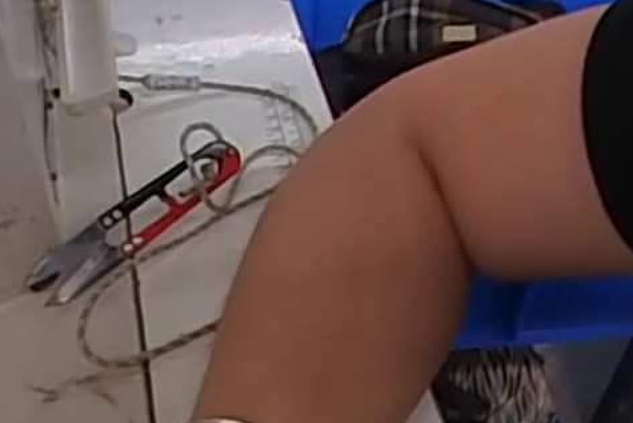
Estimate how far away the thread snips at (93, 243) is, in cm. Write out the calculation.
Edges: (38, 291), (235, 146)
True size ≈ 11.0 cm
Size in pixels = sqrt((235 - 38)^2 + (291 - 146)^2) = 245 px
Focal length ≈ 920 px
Depth = focal length * true size / size in pixels = 920 * 11.0 / 245 = 41.3 cm
